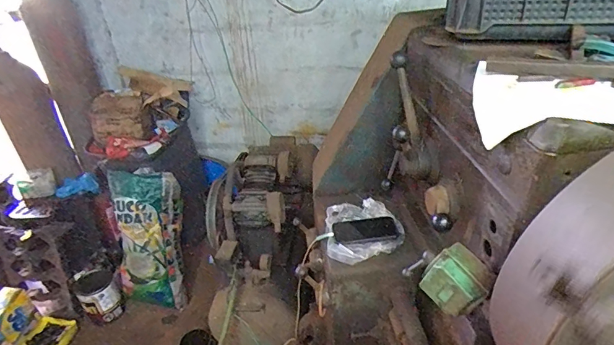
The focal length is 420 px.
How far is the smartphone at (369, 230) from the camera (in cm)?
109.5
